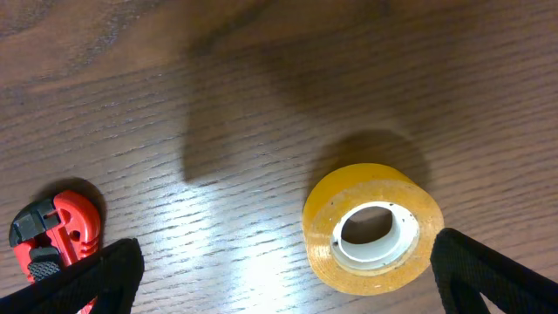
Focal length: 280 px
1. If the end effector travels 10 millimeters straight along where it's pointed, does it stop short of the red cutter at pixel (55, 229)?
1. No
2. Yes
2.
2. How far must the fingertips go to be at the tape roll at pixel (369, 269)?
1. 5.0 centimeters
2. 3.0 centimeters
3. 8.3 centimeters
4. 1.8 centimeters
1.
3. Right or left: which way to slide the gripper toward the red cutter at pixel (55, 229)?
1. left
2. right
1.
